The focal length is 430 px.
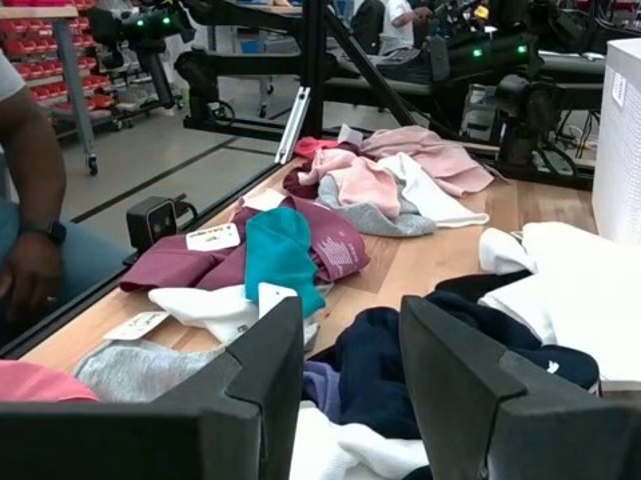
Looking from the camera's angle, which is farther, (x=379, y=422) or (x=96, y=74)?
(x=96, y=74)

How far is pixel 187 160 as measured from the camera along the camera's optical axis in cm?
315.2

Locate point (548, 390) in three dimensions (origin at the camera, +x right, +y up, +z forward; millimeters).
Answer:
(32, -21, 62)

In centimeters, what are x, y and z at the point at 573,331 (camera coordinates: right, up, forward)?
(17.8, -6.5, 30.8)

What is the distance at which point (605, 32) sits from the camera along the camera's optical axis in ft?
2.120

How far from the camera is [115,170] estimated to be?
2923mm

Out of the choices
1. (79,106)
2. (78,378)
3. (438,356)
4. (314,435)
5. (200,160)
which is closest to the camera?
(438,356)

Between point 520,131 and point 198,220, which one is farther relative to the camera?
point 520,131

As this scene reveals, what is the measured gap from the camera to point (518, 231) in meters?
0.544

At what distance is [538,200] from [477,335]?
0.632 meters

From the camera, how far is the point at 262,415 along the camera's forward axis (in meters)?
0.064

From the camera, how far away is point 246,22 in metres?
0.817

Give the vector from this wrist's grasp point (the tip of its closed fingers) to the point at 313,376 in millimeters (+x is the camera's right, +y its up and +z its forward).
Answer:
(-12, -68, 166)

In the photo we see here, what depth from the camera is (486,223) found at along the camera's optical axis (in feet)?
1.848

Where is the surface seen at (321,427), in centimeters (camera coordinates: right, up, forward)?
(0.0, -8.7, 19.9)

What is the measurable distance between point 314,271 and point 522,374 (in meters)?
0.334

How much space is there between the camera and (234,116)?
0.863 meters

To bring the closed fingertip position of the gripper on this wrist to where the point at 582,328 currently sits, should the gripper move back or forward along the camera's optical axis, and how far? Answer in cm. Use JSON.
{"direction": "forward", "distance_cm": 19.9}

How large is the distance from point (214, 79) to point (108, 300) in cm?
59.9

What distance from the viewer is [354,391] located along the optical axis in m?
0.255

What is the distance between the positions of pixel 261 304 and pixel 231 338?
41mm

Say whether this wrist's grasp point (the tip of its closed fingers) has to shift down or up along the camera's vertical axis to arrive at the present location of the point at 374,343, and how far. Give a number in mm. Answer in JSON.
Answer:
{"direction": "down", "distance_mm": 50}

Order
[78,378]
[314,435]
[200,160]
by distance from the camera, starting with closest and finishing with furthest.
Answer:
1. [314,435]
2. [78,378]
3. [200,160]

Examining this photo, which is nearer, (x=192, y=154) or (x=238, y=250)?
(x=238, y=250)

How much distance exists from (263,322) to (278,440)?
0.075 feet

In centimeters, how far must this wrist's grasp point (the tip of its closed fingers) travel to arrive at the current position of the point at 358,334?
20.5

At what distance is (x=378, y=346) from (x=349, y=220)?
0.250 meters
